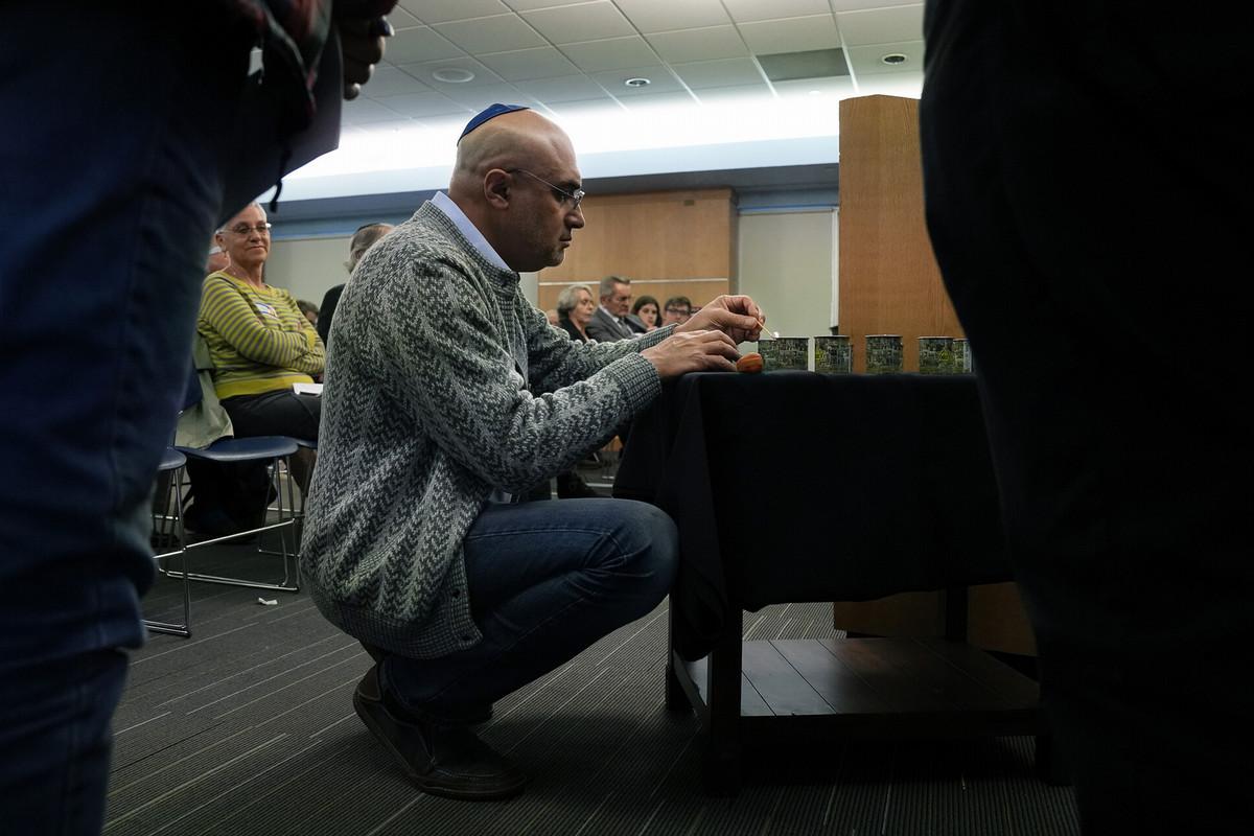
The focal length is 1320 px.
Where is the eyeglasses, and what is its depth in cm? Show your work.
Position in the image: (557, 190)
Endpoints: (507, 168), (582, 202)
Apparent size = √((582 - 507)² + (202 - 168)²) = 82 px
Actual size ≈ 12.6 cm
Distance = focal length · actual size / apparent size = 1320 · 12.6 / 82 = 202.8 cm
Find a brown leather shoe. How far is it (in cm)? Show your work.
Position in the image: (435, 748)
Endpoints: (352, 696), (512, 796)
Apparent size = √((512 - 352)² + (796 - 696)²) = 189 px
Actual size ≈ 26.3 cm
Distance = focal length · actual size / apparent size = 1320 · 26.3 / 189 = 183.7 cm
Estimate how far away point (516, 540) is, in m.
1.782
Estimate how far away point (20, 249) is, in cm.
95.7
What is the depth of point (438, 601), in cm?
175.9
